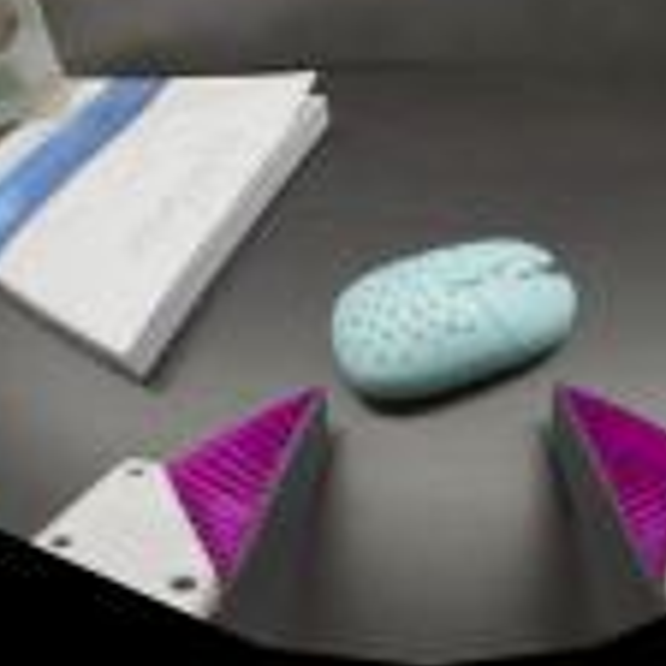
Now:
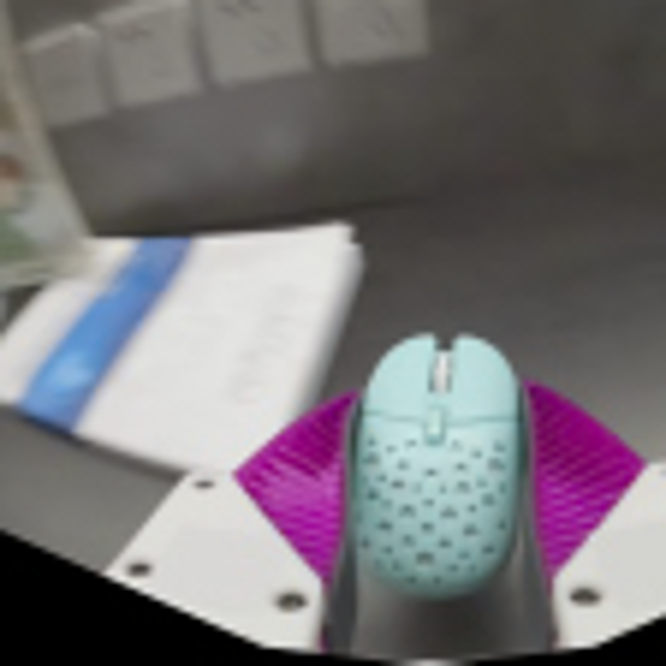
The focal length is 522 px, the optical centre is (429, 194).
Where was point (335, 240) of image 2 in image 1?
[299, 90]
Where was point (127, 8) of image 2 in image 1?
out of view
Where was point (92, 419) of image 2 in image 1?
[3, 258]
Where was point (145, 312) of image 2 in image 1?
[90, 151]
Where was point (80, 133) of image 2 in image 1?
out of view
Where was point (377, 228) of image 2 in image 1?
[358, 88]
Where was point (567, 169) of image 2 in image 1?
[600, 61]
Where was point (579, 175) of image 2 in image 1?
[613, 70]
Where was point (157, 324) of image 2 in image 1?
[96, 163]
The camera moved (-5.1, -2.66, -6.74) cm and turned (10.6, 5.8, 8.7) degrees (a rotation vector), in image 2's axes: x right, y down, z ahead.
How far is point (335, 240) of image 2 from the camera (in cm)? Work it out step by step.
Match in image 1: (299, 90)
Lens distortion: small
Corrected for the turn = (299, 90) rotated by (-10.6, -5.8, -8.7) degrees = (237, 211)
Parallax in x = 237 - 335 = -98 px
Pixels from centre = 237 - 429 = -192 px
Depth = (focal length * move right - pixels from centre * move ahead) / parallax = (522 * (-5.1) - (-192) * (-6.74)) / (-98) = (-2662.2 - 1294.08) / (-98) = -3956.28 / (-98) = 40.4 cm
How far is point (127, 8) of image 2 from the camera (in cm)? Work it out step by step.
Match in image 1: out of view, so can't triangulate
Estimated depth ~ 39.1 cm
